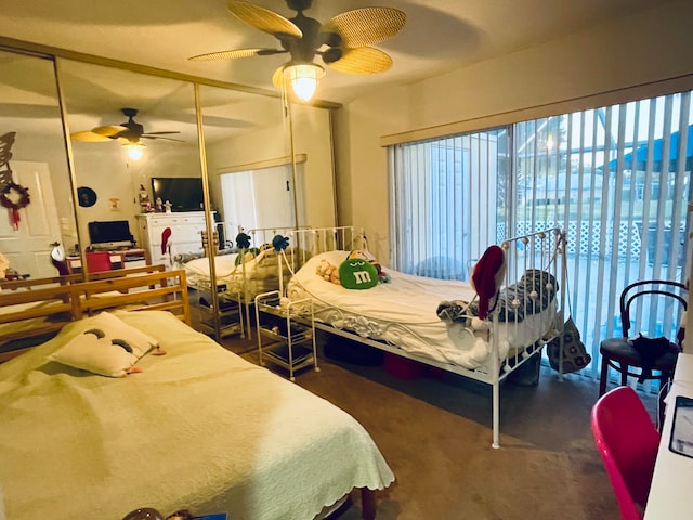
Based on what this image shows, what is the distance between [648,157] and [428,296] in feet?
5.23

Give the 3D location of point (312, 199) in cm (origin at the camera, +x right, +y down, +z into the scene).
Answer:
(-36, -63, 403)

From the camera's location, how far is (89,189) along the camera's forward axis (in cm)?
268

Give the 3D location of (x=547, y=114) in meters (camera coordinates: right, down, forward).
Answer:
(1.39, -1.01, 2.67)

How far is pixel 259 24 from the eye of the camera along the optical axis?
1.76 m

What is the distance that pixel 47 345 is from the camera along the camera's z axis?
220 cm

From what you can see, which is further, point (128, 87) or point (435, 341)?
point (128, 87)

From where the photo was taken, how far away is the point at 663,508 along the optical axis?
0.76 meters

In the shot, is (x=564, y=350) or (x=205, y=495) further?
(x=564, y=350)

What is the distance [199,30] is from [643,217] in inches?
116

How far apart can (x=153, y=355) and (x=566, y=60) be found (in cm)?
318

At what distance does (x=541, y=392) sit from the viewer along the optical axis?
2.59m

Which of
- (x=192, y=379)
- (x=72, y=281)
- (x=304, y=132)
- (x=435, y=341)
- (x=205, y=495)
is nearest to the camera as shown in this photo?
(x=205, y=495)

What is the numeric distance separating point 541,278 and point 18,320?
128 inches

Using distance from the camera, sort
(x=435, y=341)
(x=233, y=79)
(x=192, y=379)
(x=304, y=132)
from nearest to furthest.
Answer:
(x=192, y=379) < (x=435, y=341) < (x=233, y=79) < (x=304, y=132)

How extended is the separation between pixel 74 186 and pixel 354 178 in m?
2.47

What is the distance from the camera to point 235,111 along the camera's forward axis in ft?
11.3

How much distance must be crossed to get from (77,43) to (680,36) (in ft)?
11.8

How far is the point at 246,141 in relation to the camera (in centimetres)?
354

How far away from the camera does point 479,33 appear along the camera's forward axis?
2.48m

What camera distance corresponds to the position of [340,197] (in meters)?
4.29

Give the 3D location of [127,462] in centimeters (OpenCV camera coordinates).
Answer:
(-70, 64, 123)

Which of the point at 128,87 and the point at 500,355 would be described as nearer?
the point at 500,355
